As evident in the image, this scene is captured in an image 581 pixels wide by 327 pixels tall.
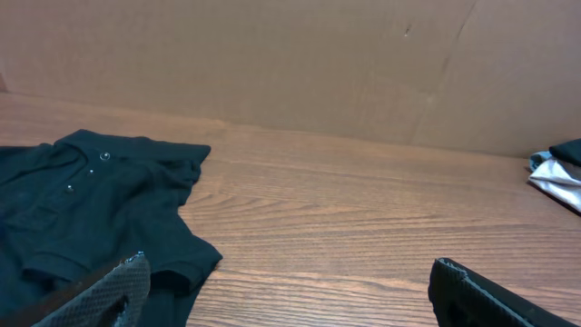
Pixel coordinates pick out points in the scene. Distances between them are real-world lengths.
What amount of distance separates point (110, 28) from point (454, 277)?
1.987ft

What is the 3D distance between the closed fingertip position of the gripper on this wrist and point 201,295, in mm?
206

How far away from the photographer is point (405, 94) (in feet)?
1.967

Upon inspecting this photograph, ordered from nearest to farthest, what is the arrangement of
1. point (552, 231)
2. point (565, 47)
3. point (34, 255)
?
1. point (34, 255)
2. point (552, 231)
3. point (565, 47)

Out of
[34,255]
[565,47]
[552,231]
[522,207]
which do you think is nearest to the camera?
[34,255]

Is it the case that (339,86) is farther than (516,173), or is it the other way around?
(516,173)

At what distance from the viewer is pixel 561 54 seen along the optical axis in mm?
577

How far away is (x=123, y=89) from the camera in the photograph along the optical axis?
55.7cm

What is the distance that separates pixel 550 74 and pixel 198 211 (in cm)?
72.9

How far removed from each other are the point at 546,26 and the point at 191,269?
2.370 feet

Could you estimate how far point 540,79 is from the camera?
1.979ft

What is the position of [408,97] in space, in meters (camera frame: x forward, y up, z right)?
(0.604, 0.137, 0.241)

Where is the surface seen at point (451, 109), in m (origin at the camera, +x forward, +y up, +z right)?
(0.626, 0.117, 0.341)

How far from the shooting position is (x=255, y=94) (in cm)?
57.9

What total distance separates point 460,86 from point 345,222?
1.367 feet

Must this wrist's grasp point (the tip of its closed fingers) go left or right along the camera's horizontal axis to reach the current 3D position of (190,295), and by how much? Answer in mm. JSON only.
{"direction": "left", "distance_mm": 89}

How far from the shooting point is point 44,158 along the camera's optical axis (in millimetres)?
371

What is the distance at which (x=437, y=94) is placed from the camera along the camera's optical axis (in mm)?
603

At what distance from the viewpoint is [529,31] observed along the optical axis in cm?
54.7

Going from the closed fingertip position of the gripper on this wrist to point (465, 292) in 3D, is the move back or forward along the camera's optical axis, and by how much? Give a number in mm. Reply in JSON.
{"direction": "back", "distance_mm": 19}

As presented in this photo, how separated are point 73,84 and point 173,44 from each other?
0.211m

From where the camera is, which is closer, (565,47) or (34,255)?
(34,255)

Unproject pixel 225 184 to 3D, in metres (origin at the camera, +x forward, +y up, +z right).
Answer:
(0.417, -0.029, -0.093)

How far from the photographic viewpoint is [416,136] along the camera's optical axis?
0.658 meters

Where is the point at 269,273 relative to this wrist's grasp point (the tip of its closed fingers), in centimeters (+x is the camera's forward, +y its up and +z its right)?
(20.3, -7.7, -2.2)

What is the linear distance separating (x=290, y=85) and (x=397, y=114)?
23.7 cm

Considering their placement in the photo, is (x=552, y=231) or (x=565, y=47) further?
(x=565, y=47)
